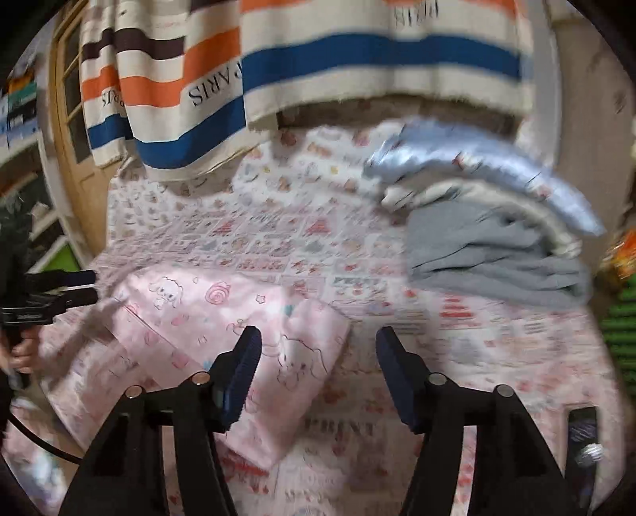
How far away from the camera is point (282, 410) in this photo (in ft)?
0.517

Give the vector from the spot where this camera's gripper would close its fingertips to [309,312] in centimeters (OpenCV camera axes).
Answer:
(-1.0, 0.6, 9.6)

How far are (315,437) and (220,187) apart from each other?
50.7 centimetres

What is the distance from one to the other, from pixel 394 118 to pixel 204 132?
380 millimetres

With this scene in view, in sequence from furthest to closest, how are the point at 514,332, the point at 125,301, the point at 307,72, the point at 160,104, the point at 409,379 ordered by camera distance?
the point at 160,104, the point at 307,72, the point at 125,301, the point at 514,332, the point at 409,379

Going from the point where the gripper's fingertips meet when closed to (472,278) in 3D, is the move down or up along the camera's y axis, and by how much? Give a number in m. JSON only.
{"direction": "up", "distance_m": 0.025}

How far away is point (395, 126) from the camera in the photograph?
0.359m

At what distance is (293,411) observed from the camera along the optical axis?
15.9 cm

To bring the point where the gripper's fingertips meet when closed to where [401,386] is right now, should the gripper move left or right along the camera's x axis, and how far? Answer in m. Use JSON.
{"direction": "right", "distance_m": 0.029}

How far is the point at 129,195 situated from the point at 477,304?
0.840 meters

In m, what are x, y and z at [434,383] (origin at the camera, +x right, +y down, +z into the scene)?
(0.039, 0.039, 0.070)

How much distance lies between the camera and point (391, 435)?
0.466 feet

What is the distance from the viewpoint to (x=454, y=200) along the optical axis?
0.245 m

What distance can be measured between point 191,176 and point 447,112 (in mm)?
551

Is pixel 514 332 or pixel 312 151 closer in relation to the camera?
pixel 514 332

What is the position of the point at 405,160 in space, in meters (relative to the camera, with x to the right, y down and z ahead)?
(0.092, -0.113, 0.231)

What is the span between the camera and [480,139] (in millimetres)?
204

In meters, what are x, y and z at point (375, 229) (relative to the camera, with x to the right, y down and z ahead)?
(0.089, -0.060, 0.370)

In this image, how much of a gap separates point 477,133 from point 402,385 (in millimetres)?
316

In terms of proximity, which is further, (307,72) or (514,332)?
(307,72)

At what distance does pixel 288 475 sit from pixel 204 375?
0.402ft

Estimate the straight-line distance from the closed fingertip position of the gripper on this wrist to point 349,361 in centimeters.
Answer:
8.7

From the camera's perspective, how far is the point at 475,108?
36.2 cm

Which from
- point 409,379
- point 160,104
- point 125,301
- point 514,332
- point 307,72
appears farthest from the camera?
point 160,104

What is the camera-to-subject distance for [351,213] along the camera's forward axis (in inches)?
16.48

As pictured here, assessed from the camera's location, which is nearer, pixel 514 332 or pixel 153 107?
pixel 514 332

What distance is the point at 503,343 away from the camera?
0.184m
